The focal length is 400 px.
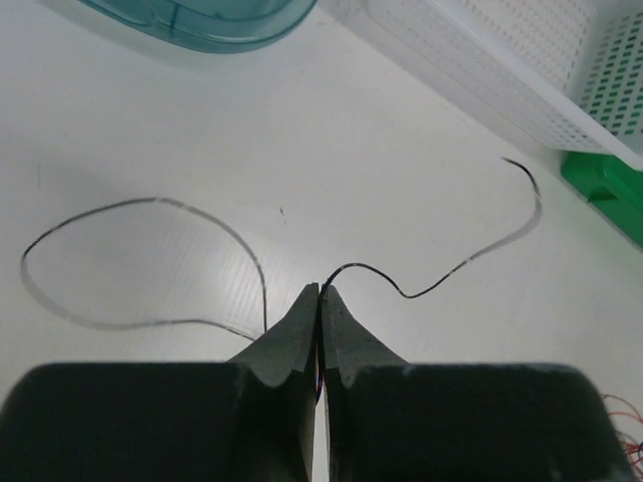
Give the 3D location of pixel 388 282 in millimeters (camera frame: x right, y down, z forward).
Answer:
(76, 32, 391)

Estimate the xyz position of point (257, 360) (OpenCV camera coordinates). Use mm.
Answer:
(-11, 22, 78)

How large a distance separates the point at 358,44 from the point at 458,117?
0.132 metres

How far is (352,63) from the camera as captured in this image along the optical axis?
37.2 cm

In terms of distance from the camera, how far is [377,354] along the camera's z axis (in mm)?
81

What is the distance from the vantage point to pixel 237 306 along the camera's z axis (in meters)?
0.343

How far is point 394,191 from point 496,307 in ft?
0.604

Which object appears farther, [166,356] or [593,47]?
[593,47]

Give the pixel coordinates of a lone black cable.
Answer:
(407, 294)

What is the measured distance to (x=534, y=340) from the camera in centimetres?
45.8

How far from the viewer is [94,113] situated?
0.304 metres

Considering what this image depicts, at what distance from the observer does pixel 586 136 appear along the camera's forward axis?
35.8 cm

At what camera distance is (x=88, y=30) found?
0.301m

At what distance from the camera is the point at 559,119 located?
35.2cm

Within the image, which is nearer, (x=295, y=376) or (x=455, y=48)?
(x=295, y=376)

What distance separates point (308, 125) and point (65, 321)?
0.258 m

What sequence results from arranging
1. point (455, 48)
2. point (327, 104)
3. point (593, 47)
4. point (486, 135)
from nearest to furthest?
1. point (455, 48)
2. point (327, 104)
3. point (486, 135)
4. point (593, 47)

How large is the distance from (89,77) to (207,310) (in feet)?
0.672
